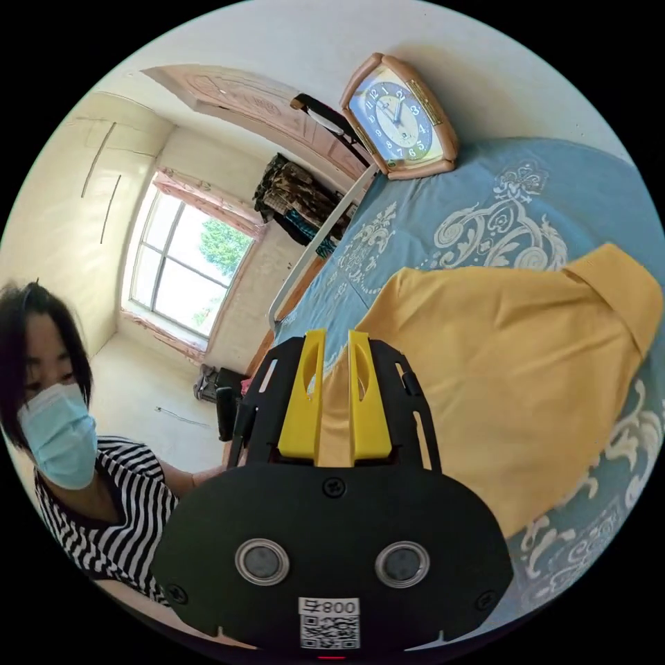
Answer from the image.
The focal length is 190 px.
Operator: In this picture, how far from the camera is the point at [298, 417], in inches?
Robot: 2.7
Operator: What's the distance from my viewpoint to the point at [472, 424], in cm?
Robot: 17.0
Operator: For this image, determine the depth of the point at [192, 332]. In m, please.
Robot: 3.803
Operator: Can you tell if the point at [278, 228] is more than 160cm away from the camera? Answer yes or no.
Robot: Yes
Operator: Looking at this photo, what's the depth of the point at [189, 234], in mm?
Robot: 2658
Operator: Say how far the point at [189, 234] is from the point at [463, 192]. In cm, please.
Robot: 412.9
